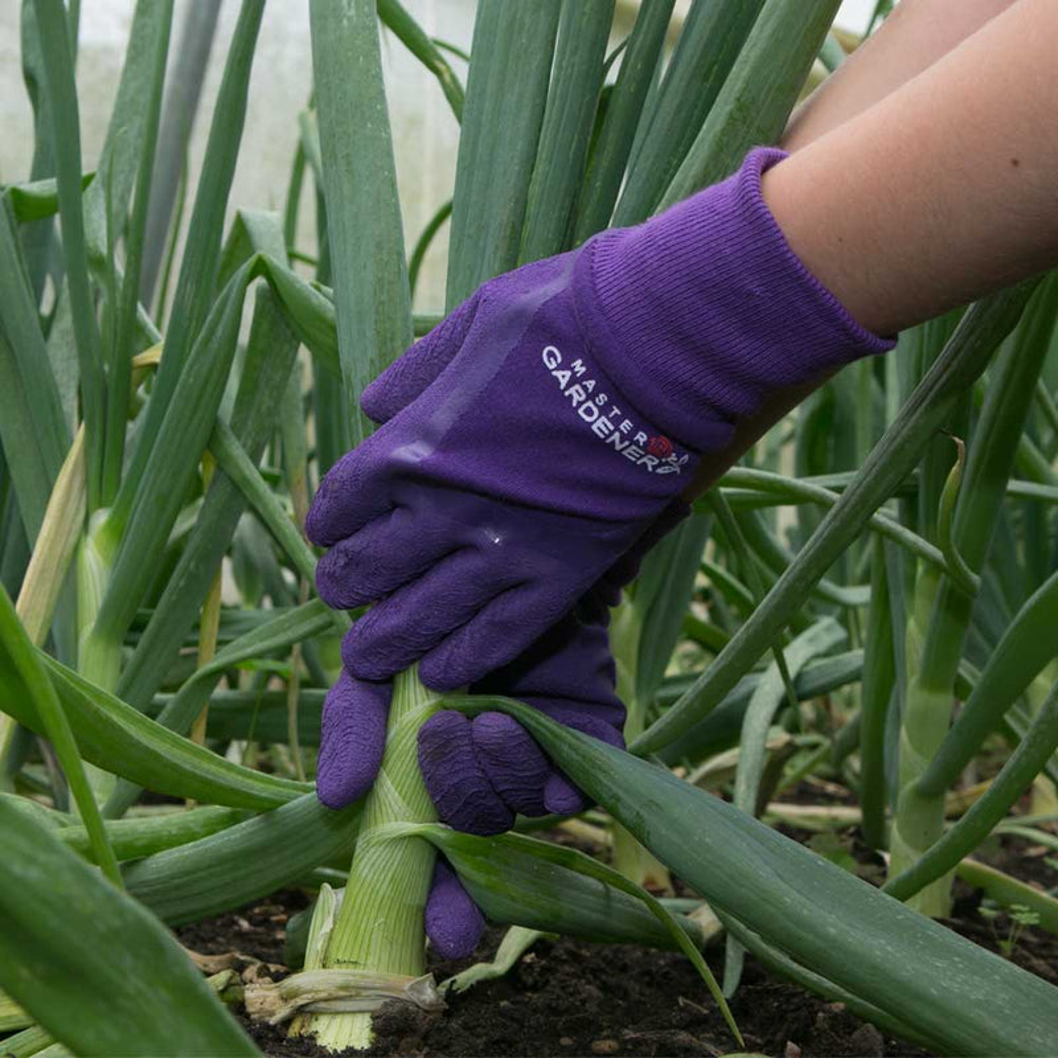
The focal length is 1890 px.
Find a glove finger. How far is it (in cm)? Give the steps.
Position in the image: (422, 614)
Opposite edges: (347, 665), (512, 569)
Apparent size = √((512 - 347)² + (665 - 569)²) = 191 px
True size ≈ 6.8 cm
Distance from the camera = focal length · true size / apparent size = 1890 · 6.8 / 191 = 67.3 cm
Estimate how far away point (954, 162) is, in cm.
57.2
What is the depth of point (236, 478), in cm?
80.4
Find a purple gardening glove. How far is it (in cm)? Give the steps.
Position in the image: (561, 427)
Opposite edges: (343, 650), (779, 233)
Apparent size = √((779 - 343)² + (650 - 233)²) = 603 px
True size ≈ 20.8 cm
Distance from the camera = focal length · true size / apparent size = 1890 · 20.8 / 603 = 65.2 cm
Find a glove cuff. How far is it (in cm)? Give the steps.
Position in the image: (710, 310)
Opposite edges: (573, 283), (890, 347)
Apparent size = √((890 - 573)² + (347 - 283)²) = 323 px
True size ≈ 10.7 cm
Distance from the camera = focal length · true size / apparent size = 1890 · 10.7 / 323 = 62.6 cm
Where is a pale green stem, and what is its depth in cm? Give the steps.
Position in the image: (385, 873)
Opposite edges: (351, 1045), (414, 672)
Apparent size = √((414 - 351)² + (1045 - 672)²) = 378 px
True size ≈ 13.8 cm
Distance from the camera = focal length · true size / apparent size = 1890 · 13.8 / 378 = 69.0 cm
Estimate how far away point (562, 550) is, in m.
0.668
